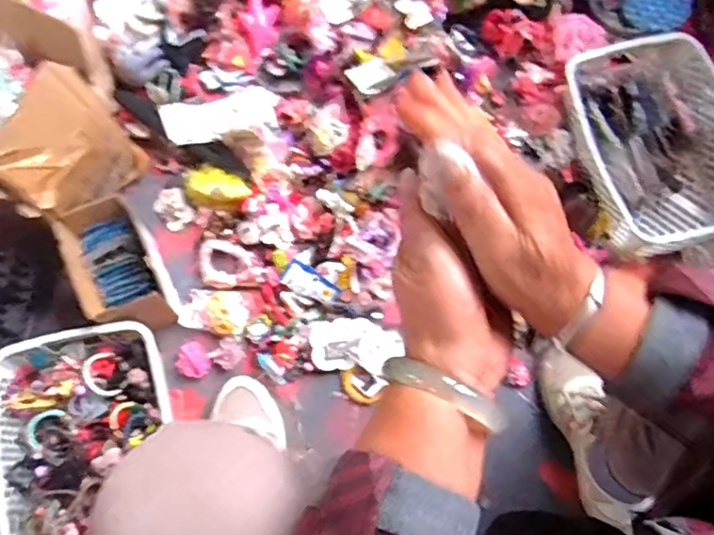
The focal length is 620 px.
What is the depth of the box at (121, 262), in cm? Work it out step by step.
Edges: (98, 200), (154, 329)
True span ≈ 17.9 cm
Span in pixels = √((154 - 98)² + (329 - 200)²) = 141 px
Distance = focal length · true span / span in pixels = 620 · 17.9 / 141 = 78.7 cm
